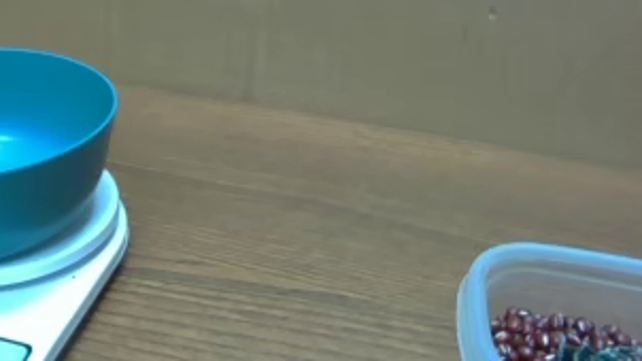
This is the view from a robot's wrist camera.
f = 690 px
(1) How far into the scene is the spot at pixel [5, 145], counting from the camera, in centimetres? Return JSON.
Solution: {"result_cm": 42.7}
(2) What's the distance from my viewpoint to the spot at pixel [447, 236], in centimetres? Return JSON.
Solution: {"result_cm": 49.0}
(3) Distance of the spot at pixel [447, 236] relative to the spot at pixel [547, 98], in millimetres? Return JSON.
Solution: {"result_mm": 193}
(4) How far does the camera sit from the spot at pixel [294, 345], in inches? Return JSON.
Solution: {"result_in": 14.7}
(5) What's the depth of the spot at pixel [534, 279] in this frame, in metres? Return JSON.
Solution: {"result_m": 0.347}
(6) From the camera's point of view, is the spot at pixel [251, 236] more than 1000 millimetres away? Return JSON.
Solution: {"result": false}
